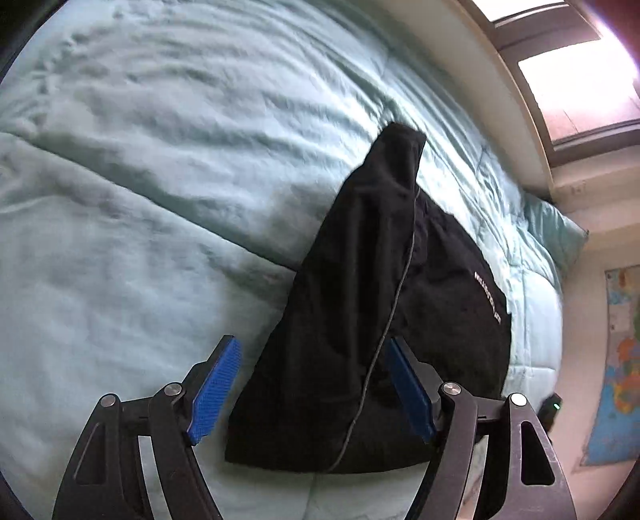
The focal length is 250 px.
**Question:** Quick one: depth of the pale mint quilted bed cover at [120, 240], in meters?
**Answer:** 0.110m

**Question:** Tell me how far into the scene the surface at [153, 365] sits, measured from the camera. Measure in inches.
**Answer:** 4.5in

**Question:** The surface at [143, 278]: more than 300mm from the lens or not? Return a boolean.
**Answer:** false

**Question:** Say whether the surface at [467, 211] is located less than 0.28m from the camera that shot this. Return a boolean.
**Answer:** false

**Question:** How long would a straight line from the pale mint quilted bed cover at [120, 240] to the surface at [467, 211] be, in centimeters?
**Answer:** 47.0cm

